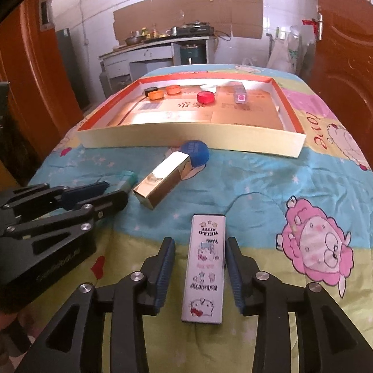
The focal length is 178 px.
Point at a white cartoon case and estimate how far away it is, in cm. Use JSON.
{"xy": [205, 267], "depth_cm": 10.8}
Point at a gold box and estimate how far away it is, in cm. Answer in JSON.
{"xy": [162, 181], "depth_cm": 14.8}
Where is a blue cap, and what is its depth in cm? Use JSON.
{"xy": [195, 152], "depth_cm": 17.2}
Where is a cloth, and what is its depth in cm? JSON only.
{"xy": [262, 187], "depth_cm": 15.7}
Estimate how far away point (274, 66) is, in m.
1.058
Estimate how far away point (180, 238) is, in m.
0.132
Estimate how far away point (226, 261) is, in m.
0.109
